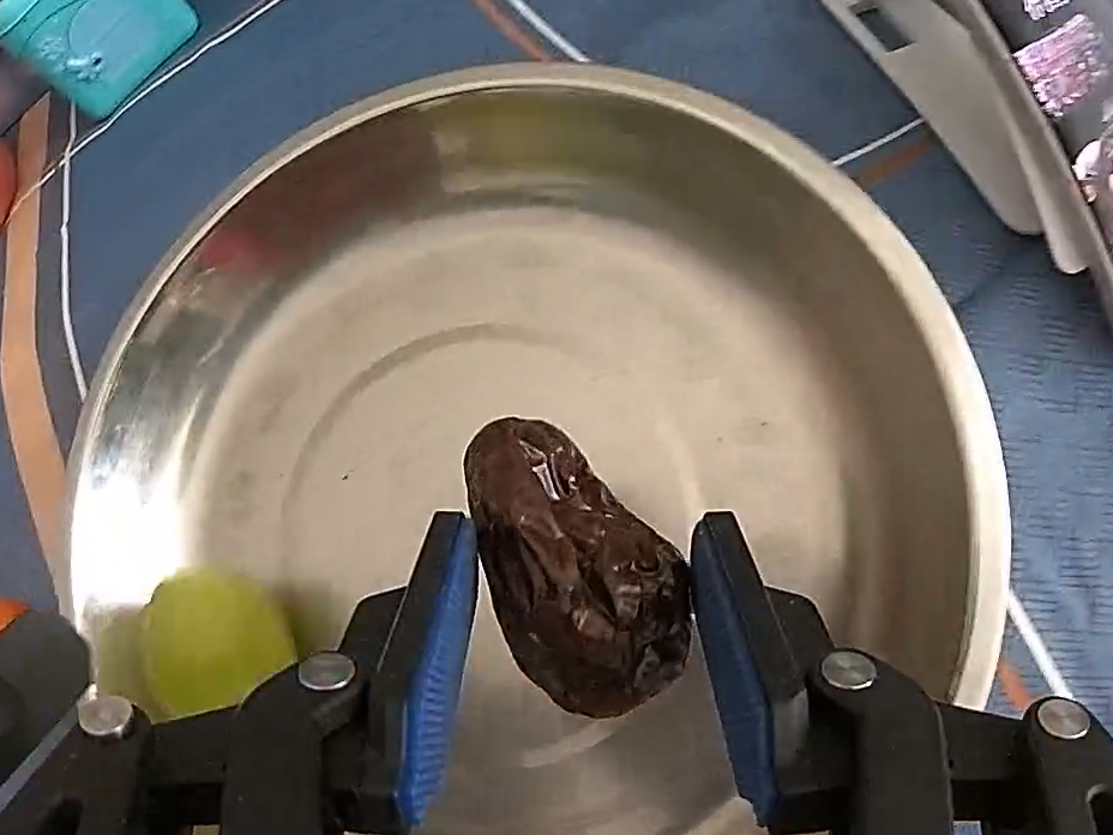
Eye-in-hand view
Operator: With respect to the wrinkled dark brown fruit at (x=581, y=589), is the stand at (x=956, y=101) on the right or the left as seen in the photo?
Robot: right
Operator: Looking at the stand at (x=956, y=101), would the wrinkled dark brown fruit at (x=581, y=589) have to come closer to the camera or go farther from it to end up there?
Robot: farther
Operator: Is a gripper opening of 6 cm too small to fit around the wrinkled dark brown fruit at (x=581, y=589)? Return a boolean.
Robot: false
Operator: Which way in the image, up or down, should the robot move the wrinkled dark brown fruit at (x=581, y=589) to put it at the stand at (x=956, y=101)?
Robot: up
